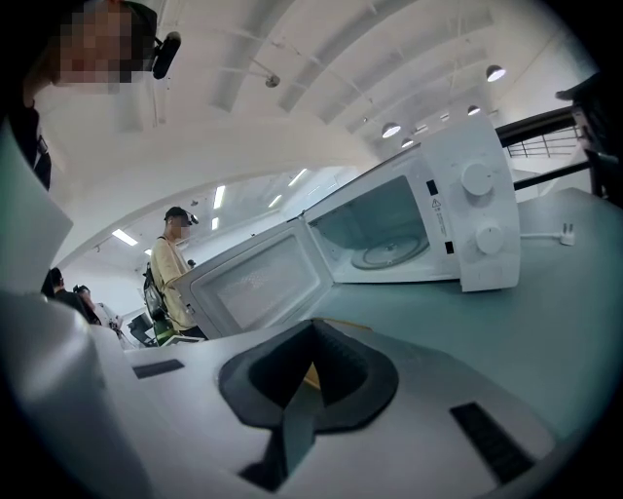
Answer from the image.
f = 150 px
(1) Distance between the spot at pixel (357, 139) and the spot at pixel (266, 283) please
[centimeters] Roughly is fine.
Solution: 674 cm
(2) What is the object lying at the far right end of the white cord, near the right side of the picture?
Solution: It is an electrical plug.
(3) How far does the camera sit from the spot at pixel (266, 283) (centimeters)? Roughly is fine.
Solution: 35 cm
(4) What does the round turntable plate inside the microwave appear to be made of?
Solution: Clear glass
(5) Would the open door at (258, 277) be farther from the viewpoint than the spot at pixel (357, 139)?
Solution: no
(6) Say how much deeper the spot at pixel (261, 175) sits than the spot at pixel (348, 232). [centimeters] Roughly is fine.
Solution: 195 cm
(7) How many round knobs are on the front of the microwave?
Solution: There are two round knobs on the front of the microwave.
